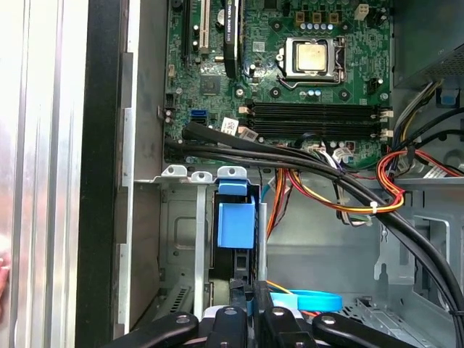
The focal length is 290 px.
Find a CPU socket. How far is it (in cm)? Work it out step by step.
Pixel: (315, 61)
Edge pixels: (278, 61), (344, 60)
Size in the image = sqrt((344 - 278)^2 + (61 - 60)^2) = 66 px
True size: about 7.3 cm
Depth = focal length * true size / size in the image = 290 * 7.3 / 66 = 32.1 cm
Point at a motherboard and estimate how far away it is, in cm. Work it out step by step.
Pixel: (268, 72)
Edge pixels: (166, 83), (389, 83)
Size in the image = 389 - 166 = 223 px
True size: about 24.5 cm
Depth = focal length * true size / size in the image = 290 * 24.5 / 223 = 31.9 cm
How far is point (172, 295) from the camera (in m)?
0.286
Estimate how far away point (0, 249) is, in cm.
32.6
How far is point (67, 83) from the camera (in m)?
0.332
